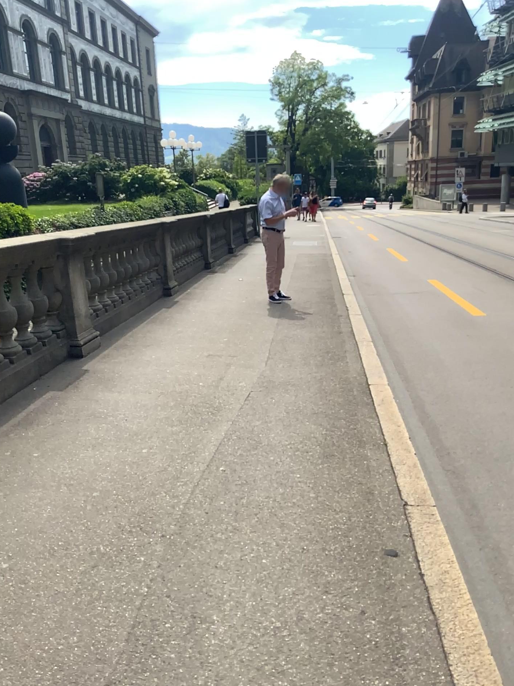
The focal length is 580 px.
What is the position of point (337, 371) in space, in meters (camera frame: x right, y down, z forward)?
(0.66, 0.24, 4.76)

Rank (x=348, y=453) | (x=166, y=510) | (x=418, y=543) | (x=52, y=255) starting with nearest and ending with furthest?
1. (x=418, y=543)
2. (x=166, y=510)
3. (x=348, y=453)
4. (x=52, y=255)

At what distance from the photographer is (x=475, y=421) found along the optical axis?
3.83m

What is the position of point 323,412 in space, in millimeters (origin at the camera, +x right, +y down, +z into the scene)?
(444, 465, 3845)

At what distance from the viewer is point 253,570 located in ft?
7.30

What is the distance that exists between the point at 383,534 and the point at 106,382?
2549 millimetres

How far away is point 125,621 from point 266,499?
95cm

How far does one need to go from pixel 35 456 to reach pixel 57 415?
1.91ft

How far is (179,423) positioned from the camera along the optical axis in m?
3.63

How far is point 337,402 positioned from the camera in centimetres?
406

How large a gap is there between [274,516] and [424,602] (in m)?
0.76

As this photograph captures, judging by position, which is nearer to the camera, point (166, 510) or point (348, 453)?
point (166, 510)

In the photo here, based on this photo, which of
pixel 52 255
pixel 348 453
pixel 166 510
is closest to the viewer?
pixel 166 510

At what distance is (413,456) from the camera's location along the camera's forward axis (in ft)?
10.9

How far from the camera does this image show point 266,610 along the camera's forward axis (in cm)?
201

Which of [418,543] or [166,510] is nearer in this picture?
[418,543]

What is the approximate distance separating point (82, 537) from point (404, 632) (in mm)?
1334

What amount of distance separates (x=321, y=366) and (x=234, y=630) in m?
3.11

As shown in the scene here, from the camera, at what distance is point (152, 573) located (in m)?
2.21

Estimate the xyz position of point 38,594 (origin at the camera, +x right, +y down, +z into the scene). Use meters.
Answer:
(-0.79, 0.91, 2.09)

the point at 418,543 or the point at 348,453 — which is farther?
the point at 348,453

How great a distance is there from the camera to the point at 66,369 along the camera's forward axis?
15.1 feet

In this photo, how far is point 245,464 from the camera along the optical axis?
311cm
